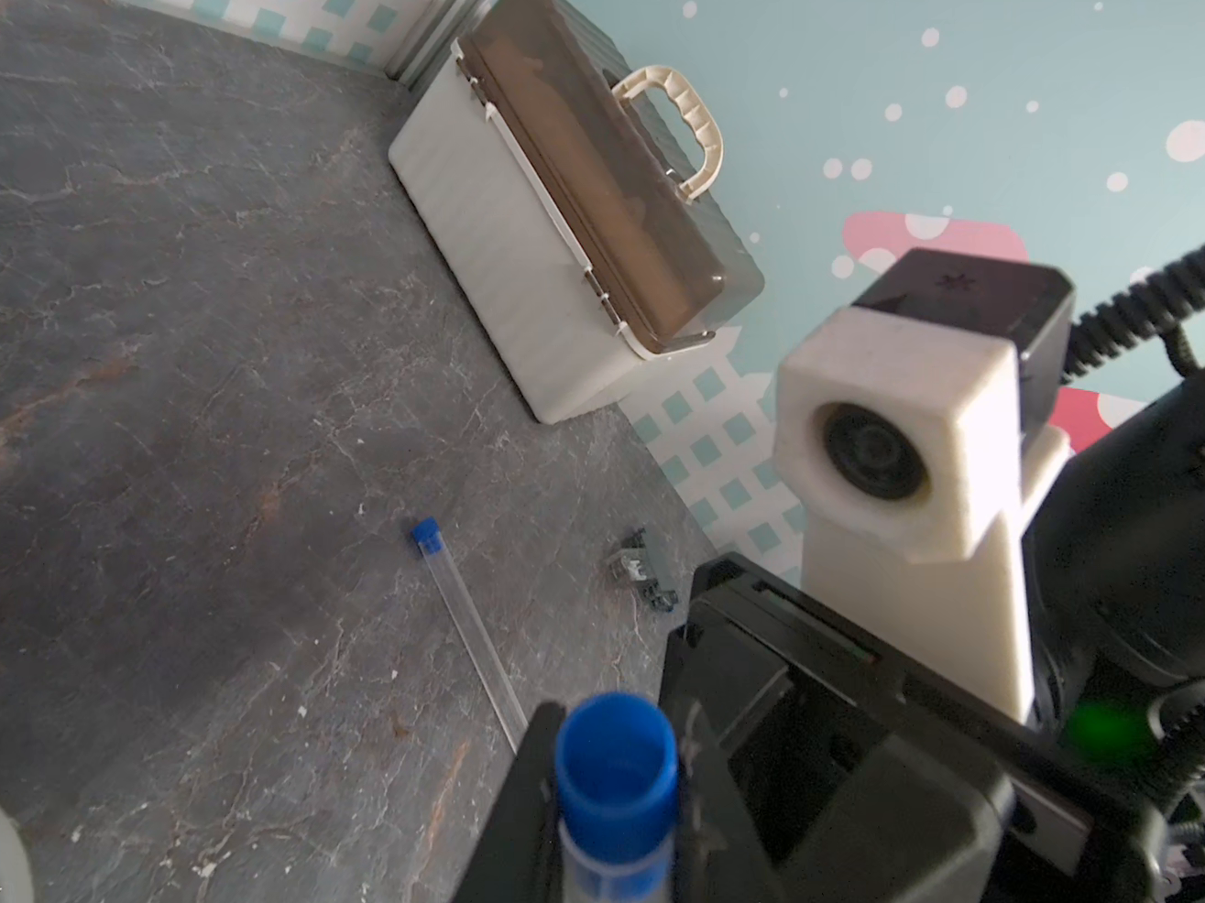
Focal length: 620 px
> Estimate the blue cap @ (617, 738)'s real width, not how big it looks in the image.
Around 1.5 centimeters
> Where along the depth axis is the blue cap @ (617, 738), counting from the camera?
Around 7.7 centimeters
